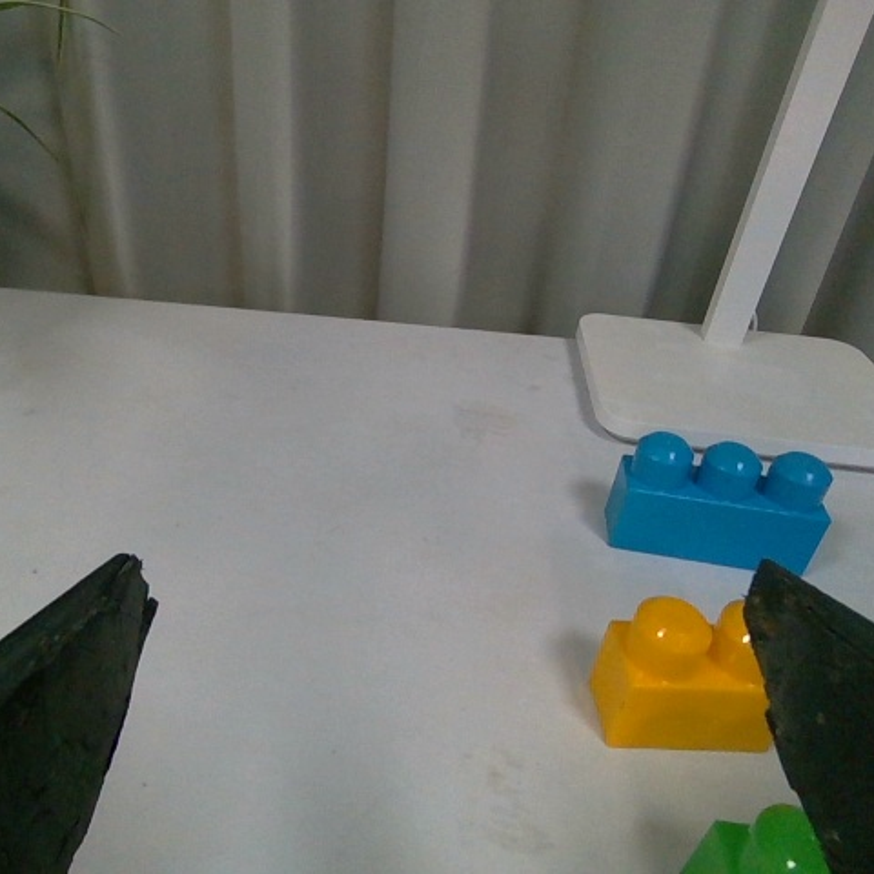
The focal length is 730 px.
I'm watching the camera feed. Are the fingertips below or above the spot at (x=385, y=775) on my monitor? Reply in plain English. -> In the shot, the fingertips are above the spot at (x=385, y=775).
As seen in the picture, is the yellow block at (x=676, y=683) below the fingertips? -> Yes.
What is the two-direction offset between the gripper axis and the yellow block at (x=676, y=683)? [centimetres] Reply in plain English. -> In the tool frame, pointing the fingers straight at the yellow block at (x=676, y=683) calls for a shift of 10.2 centimetres to the right and 14.0 centimetres down.
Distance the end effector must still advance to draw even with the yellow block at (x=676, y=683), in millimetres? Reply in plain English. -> The approach-axis offset between the TCP and the yellow block at (x=676, y=683) is 106 millimetres.
